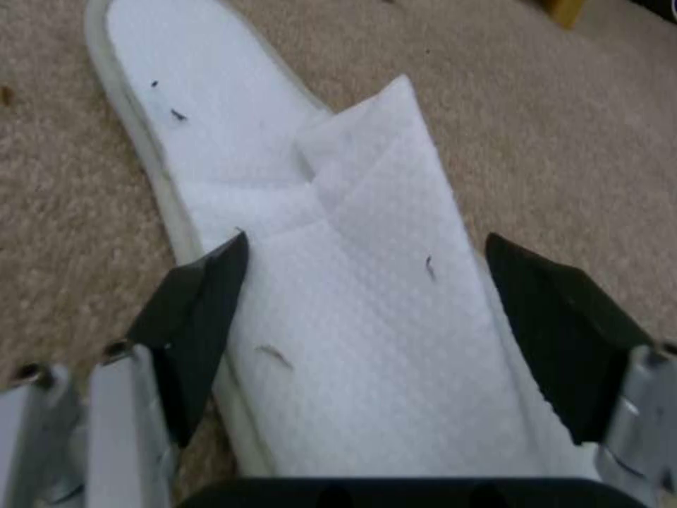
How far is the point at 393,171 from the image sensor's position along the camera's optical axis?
14.5cm

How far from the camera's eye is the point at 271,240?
0.14m

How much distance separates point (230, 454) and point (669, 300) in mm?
282

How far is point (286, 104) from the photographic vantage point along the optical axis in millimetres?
186

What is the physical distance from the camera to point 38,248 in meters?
0.12

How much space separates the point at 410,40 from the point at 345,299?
0.822ft

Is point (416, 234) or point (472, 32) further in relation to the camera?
point (472, 32)

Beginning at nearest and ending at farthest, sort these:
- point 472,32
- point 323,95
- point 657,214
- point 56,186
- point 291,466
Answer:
1. point 291,466
2. point 56,186
3. point 323,95
4. point 657,214
5. point 472,32

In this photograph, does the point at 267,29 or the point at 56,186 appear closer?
the point at 56,186

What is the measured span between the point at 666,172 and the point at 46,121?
1.662 ft

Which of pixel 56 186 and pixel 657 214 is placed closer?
pixel 56 186

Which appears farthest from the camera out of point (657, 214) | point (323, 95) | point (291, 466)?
point (657, 214)

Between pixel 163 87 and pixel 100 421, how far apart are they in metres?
0.15

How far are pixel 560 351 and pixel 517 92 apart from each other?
29.9 cm

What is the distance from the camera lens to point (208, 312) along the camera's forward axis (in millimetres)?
96

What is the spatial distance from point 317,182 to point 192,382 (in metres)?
0.09

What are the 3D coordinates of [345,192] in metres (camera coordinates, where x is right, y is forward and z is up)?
(0.003, 0.154, 0.021)

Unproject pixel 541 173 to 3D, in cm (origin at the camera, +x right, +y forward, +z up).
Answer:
(15.6, 26.1, 4.7)

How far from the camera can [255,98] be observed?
7.16 inches

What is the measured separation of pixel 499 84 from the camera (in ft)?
1.08

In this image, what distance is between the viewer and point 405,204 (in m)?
0.14

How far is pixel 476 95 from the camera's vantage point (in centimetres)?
29.9

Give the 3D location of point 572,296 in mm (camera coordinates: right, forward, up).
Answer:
(64, 92, -9)
